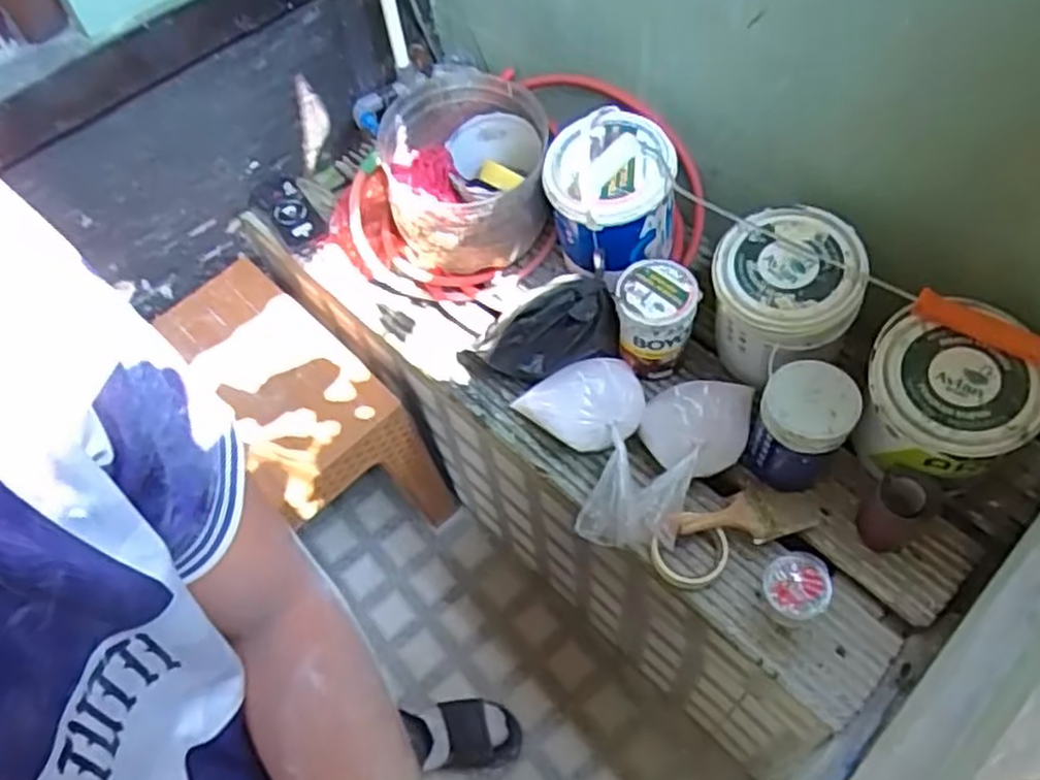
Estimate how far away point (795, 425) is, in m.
0.935
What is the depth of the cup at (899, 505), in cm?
95.2
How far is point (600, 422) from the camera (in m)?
0.994
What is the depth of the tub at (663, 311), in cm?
108.9
